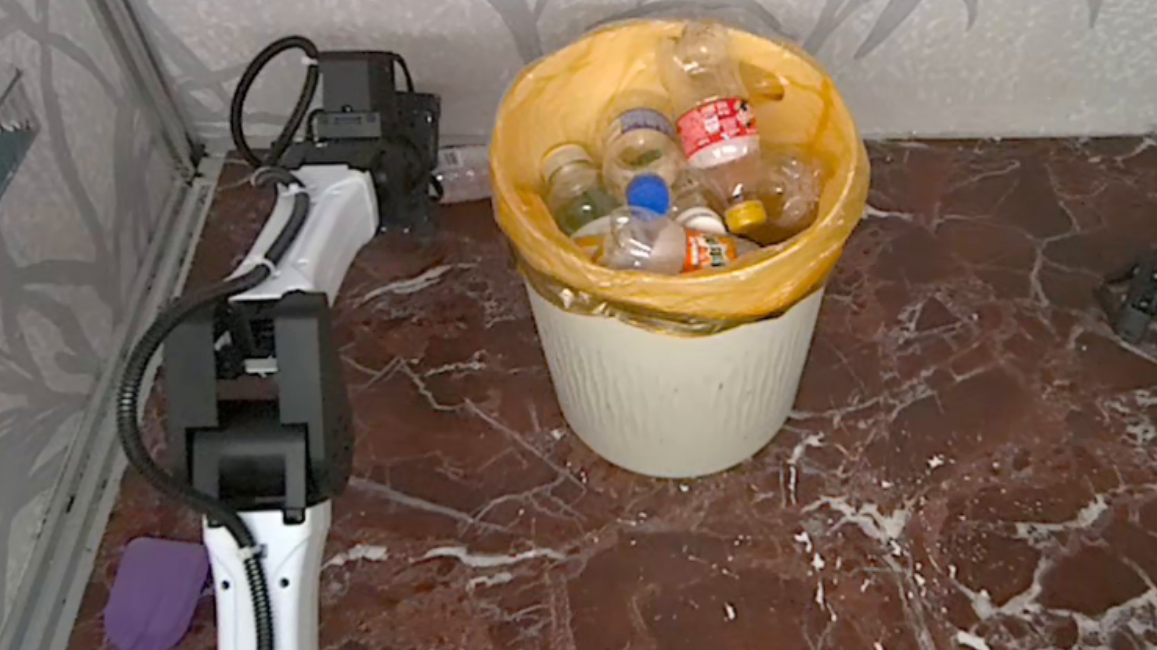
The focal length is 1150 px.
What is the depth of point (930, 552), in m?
0.94
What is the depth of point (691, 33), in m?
0.88
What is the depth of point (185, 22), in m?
1.15
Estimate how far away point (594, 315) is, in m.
0.79
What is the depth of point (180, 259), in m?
1.16
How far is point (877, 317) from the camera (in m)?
1.09
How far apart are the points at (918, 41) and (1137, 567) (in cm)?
54.6
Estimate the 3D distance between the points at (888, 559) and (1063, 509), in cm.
15.8
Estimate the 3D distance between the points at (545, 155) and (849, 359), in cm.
34.8
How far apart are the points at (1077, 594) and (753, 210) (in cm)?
40.6
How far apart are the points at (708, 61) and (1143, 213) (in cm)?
53.8
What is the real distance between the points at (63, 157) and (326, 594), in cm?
47.9
